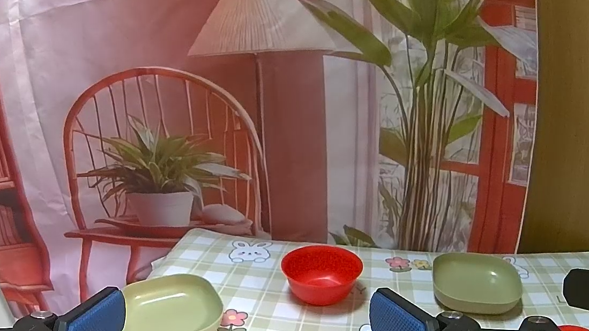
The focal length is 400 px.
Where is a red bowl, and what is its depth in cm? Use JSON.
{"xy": [322, 273], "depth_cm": 61.3}
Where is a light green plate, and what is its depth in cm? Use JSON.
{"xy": [171, 312], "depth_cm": 55.2}
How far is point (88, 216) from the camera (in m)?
0.852
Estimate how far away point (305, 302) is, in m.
0.556
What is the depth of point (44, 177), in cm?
81.0
